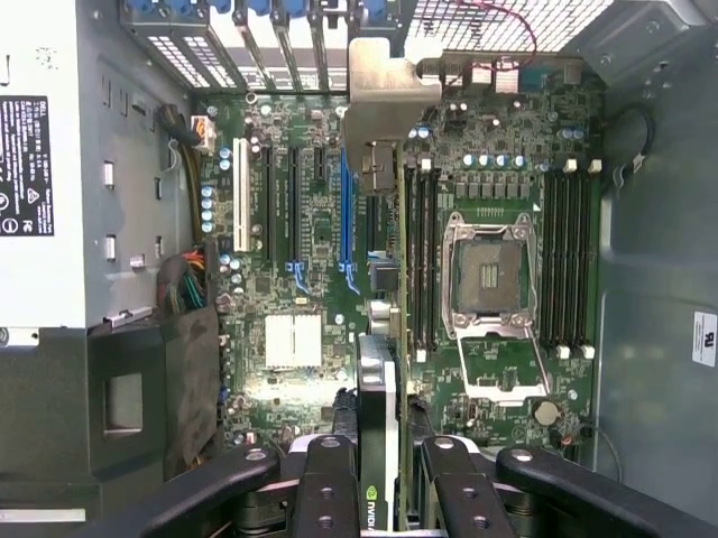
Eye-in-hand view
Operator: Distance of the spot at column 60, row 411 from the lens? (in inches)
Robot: 8.3 inches.
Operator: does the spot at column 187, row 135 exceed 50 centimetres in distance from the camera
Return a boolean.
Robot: False
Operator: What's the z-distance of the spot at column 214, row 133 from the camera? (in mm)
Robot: 339 millimetres.
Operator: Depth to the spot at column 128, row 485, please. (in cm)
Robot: 22.9 centimetres.
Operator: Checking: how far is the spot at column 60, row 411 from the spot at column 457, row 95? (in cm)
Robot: 33.1 centimetres.
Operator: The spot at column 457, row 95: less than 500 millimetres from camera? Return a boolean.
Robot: True
